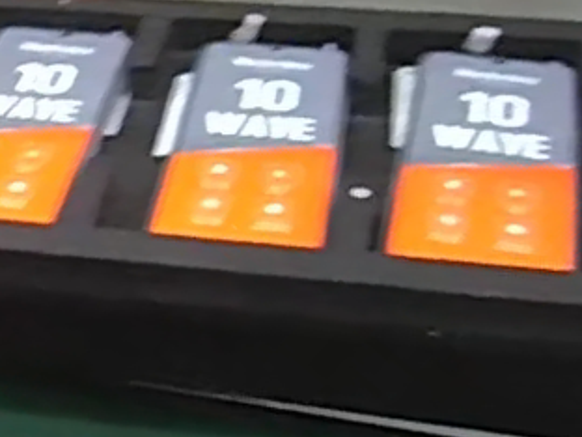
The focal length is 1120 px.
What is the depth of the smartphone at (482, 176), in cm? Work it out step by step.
Opposite edges: (483, 56), (483, 267)
True size across the line of sight ≈ 9.8 cm
Size in pixels = 267 - 56 = 211 px
Distance from the camera = focal length * true size / size in pixels = 1120 * 9.8 / 211 = 52.0 cm
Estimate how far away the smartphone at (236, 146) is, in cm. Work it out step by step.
Opposite edges: (245, 42), (245, 244)
True size across the line of sight ≈ 9.7 cm
Size in pixels = 244 - 42 = 202 px
Distance from the camera = focal length * true size / size in pixels = 1120 * 9.7 / 202 = 53.8 cm
